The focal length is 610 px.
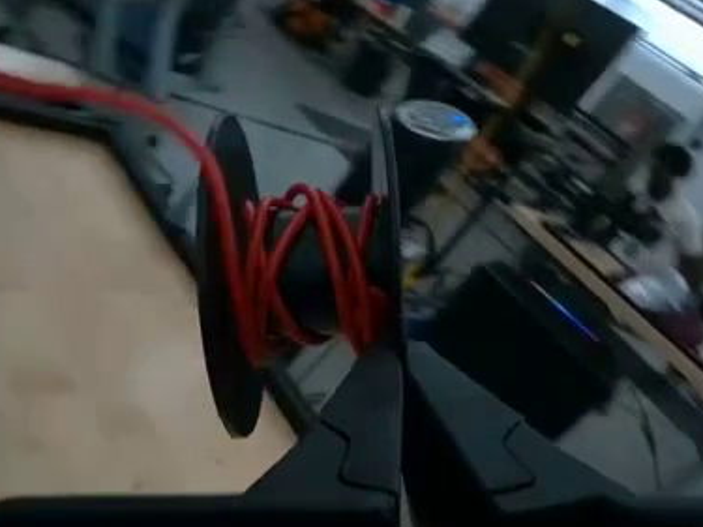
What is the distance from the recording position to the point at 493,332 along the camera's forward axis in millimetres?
2128

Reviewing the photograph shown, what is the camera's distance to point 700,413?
2.357 m

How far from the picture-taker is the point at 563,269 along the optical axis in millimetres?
2428

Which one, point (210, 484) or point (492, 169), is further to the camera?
point (492, 169)

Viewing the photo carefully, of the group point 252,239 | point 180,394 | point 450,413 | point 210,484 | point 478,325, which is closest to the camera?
point 450,413

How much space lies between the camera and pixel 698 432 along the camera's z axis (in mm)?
2376

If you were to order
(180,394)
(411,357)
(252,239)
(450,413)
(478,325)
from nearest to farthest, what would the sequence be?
(450,413), (411,357), (252,239), (180,394), (478,325)

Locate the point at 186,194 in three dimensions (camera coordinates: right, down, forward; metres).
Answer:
(-0.189, -0.079, 0.693)

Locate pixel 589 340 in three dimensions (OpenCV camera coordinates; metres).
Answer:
(0.863, 0.279, 2.221)

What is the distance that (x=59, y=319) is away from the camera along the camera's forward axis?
1.539 feet

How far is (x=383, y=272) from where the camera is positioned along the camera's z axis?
11.8 cm

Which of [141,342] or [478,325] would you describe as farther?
[478,325]

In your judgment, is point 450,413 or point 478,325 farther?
point 478,325

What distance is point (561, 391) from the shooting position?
6.629ft

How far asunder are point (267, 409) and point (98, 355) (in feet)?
0.496

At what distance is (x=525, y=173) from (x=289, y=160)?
4.894ft

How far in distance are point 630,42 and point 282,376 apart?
229.1 centimetres

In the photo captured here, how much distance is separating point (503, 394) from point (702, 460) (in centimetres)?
93.8

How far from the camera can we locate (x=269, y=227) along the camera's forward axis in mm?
126

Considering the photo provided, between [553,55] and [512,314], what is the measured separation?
3.629ft

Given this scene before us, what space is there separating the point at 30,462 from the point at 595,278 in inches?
83.98

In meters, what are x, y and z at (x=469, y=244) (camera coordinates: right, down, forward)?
(0.558, -0.089, 2.901)

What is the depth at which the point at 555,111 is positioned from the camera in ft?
8.243
